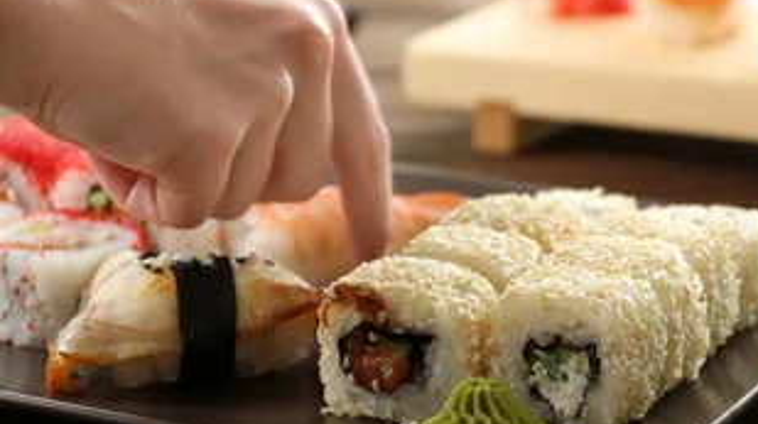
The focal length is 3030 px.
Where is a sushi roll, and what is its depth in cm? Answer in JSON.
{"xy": [182, 322], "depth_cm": 79.6}
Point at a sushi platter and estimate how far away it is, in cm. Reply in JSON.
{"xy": [746, 60], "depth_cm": 109.0}
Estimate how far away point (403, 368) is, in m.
0.773
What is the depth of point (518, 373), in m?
0.770
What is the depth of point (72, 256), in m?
0.833
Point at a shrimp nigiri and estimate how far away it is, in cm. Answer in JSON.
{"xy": [327, 231], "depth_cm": 88.1}
